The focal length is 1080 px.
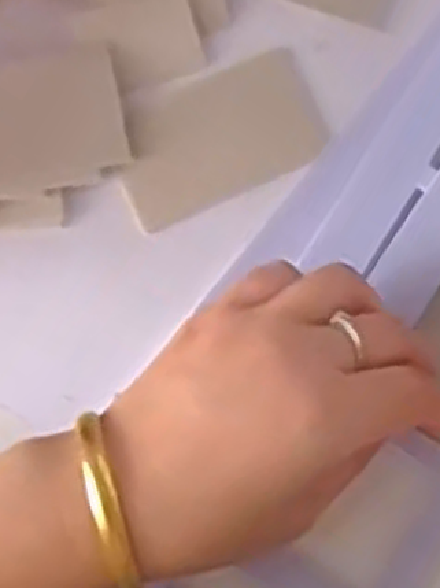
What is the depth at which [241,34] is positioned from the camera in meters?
0.47

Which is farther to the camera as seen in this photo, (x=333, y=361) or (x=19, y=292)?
(x=19, y=292)

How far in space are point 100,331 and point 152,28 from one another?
5.30 inches

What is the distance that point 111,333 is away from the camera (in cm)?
47.3

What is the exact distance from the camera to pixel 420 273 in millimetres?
418

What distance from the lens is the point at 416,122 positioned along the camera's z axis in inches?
17.07

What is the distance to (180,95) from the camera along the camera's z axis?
475mm

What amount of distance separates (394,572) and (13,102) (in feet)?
0.83

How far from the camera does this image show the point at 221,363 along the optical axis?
14.01 inches

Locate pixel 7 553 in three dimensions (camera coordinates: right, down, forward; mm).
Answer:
(-64, 78, 347)

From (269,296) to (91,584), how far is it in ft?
0.35

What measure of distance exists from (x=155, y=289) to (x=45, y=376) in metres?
0.06

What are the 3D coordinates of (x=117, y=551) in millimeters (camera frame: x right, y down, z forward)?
(-31, 78, 346)

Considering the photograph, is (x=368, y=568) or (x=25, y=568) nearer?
(x=25, y=568)

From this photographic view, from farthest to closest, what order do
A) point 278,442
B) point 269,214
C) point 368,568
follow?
1. point 269,214
2. point 368,568
3. point 278,442

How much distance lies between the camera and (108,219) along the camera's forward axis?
0.47 meters

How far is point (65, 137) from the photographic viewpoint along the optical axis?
472 mm

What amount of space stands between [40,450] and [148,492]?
0.04 metres

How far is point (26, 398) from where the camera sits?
47.8cm

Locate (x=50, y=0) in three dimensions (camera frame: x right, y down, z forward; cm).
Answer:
(-7.5, -13.0, 47.7)

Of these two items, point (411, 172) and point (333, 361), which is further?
point (411, 172)

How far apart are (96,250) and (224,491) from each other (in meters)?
0.17

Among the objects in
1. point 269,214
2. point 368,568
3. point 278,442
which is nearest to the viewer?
point 278,442
